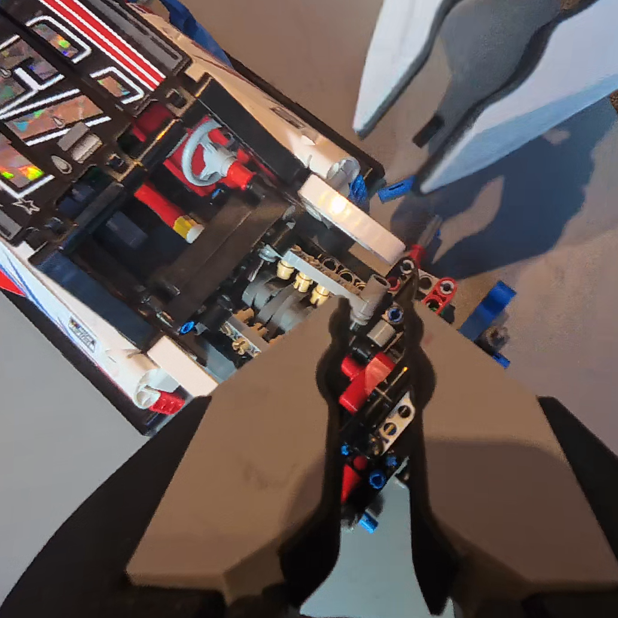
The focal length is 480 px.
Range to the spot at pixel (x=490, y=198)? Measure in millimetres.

199

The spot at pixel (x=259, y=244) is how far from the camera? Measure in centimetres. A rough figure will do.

16

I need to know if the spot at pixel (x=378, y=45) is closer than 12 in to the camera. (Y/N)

Y

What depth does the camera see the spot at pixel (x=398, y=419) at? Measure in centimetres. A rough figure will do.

16

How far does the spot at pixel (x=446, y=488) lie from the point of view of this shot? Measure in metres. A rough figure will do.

0.07

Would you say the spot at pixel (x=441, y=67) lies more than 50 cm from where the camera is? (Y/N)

N

